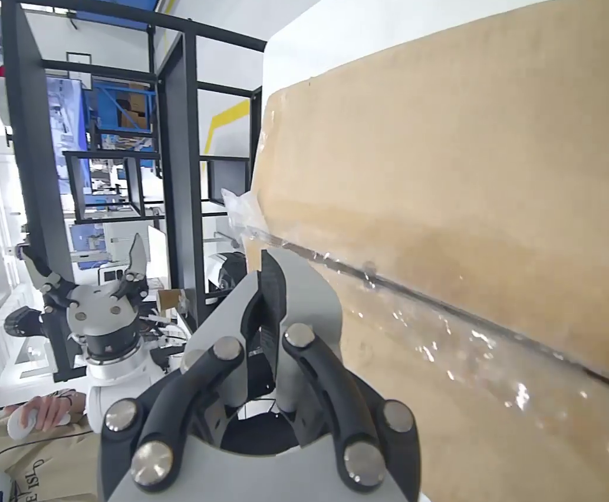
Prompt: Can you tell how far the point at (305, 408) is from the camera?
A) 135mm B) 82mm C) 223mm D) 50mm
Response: B)

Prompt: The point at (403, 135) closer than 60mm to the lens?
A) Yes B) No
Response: B)

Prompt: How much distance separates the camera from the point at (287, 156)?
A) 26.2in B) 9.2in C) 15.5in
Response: B)

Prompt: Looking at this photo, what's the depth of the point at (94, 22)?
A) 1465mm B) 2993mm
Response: B)

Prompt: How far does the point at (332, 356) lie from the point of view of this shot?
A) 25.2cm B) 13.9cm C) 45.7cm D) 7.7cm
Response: D)

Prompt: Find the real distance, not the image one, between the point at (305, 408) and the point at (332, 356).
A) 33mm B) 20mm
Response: B)

